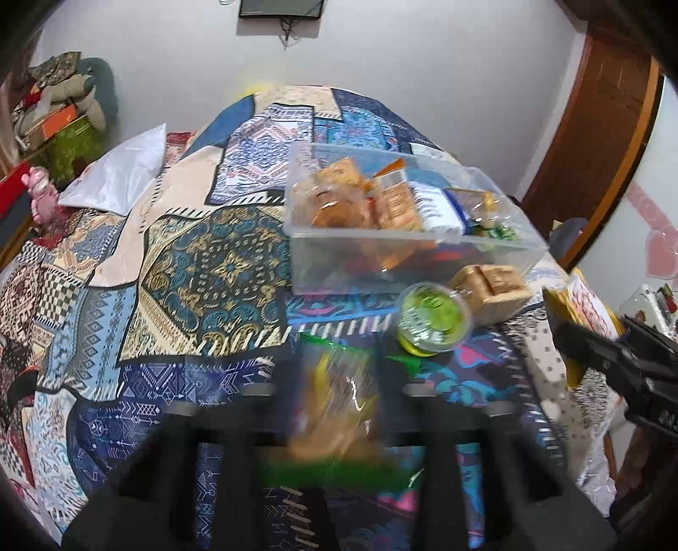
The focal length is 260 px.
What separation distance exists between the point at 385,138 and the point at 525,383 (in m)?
0.539

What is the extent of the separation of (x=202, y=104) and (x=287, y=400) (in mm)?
1539

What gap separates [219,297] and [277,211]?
4.87 inches

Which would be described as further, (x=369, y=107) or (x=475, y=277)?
(x=369, y=107)

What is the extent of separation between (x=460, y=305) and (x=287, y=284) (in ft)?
0.465

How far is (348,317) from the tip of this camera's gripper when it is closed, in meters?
0.076

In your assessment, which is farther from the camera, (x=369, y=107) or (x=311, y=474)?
(x=369, y=107)

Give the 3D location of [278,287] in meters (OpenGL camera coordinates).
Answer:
(-0.052, -0.011, -0.216)

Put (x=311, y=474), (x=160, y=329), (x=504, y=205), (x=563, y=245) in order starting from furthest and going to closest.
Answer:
(x=563, y=245), (x=504, y=205), (x=160, y=329), (x=311, y=474)

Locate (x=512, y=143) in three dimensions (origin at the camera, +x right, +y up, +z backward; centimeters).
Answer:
(131.7, 100.1, -148.8)

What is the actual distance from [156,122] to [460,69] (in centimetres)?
179.8

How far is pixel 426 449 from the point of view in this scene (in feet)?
0.183

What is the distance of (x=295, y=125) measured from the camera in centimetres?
46.7

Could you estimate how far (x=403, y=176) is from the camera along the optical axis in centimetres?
23.0

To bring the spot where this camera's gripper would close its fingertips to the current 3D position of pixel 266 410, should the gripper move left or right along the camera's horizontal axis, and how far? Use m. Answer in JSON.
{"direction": "left", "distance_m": 0.023}

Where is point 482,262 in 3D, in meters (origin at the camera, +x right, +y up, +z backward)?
(0.129, 0.011, -0.210)

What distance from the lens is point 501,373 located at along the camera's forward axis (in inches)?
7.15

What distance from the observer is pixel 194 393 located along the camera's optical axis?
150 millimetres

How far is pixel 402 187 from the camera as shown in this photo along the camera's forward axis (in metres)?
0.225

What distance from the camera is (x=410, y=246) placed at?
0.183 metres

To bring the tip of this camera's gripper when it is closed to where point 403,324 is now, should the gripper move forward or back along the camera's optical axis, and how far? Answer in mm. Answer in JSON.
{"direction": "forward", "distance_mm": 40}

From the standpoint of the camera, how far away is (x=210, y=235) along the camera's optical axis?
0.250m

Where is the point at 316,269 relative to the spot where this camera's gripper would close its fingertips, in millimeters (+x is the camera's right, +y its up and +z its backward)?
(-17, 38, -62)

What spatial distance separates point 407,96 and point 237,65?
0.956 m

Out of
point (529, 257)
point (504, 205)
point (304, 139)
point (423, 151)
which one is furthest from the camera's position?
point (423, 151)

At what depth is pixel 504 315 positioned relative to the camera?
19.7cm
